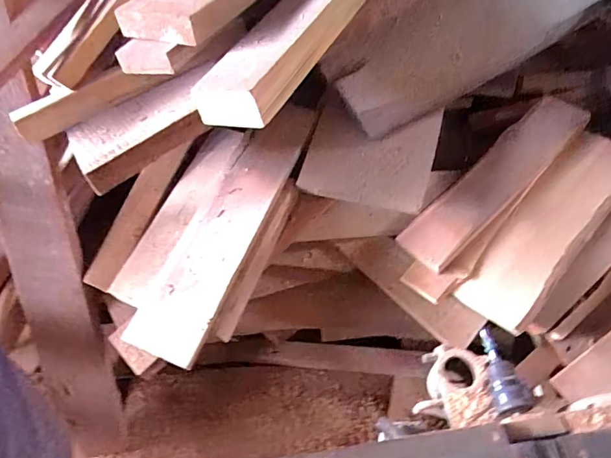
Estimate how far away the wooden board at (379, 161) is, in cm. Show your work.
Opposite edges: (308, 148), (433, 173)
Real size ≈ 28.7 cm
Apparent size = √((433 − 308)² + (173 − 148)²) = 127 px
Focal length ≈ 460 px
Distance = focal length × real size / apparent size = 460 × 28.7 / 127 = 104.0 cm
